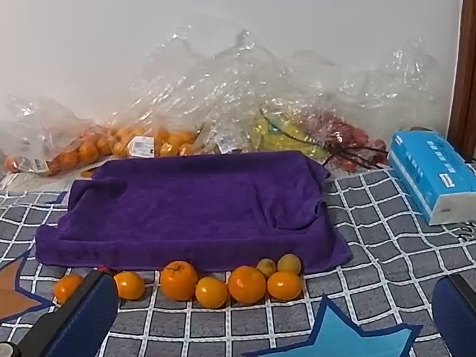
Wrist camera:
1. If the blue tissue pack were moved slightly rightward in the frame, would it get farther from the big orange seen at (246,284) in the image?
yes
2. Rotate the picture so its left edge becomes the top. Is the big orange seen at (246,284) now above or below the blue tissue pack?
above
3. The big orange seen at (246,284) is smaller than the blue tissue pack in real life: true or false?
true
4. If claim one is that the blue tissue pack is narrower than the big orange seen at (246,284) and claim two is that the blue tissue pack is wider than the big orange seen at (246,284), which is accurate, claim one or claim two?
claim two
